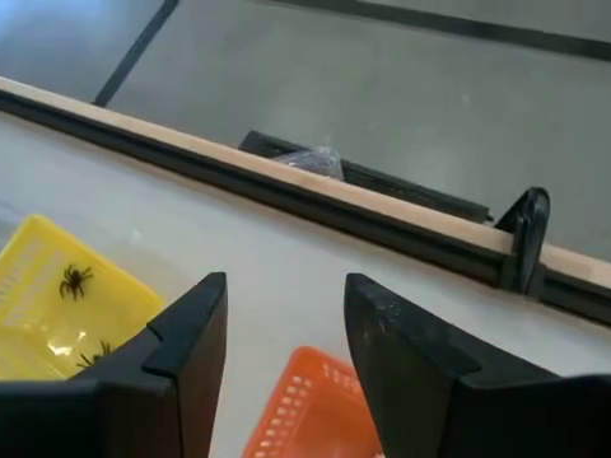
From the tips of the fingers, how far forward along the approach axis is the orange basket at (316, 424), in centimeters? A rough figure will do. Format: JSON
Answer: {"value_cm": 12}
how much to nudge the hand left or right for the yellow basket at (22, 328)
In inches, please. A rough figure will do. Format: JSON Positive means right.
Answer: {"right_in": -8}
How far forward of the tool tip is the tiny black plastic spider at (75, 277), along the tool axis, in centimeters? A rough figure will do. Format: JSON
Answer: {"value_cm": 23}
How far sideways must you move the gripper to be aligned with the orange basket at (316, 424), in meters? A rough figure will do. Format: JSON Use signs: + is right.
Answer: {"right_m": 0.03}
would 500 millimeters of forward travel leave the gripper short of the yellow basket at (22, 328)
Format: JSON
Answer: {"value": false}
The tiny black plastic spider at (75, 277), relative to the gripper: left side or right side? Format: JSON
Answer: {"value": "left"}
